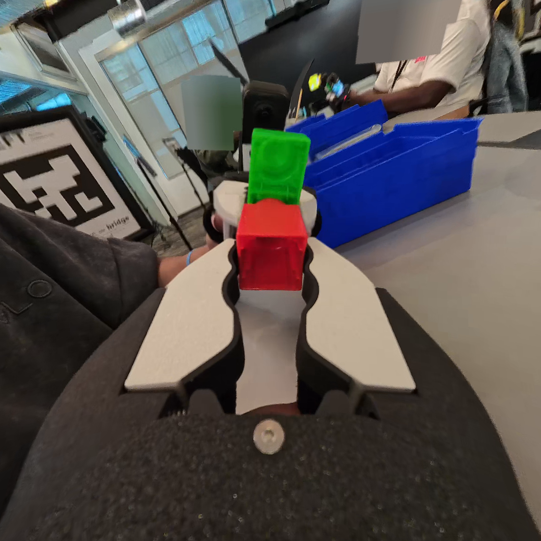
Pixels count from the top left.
Q: Find the depth of the red stud near <266, 202>.
A: 143 mm
Q: Find the depth of the blue bin near <395, 184>.
A: 370 mm
Q: Find the depth of the green block near <278, 166>.
A: 140 mm
Q: Find the depth of the red block near <271, 246>.
A: 116 mm
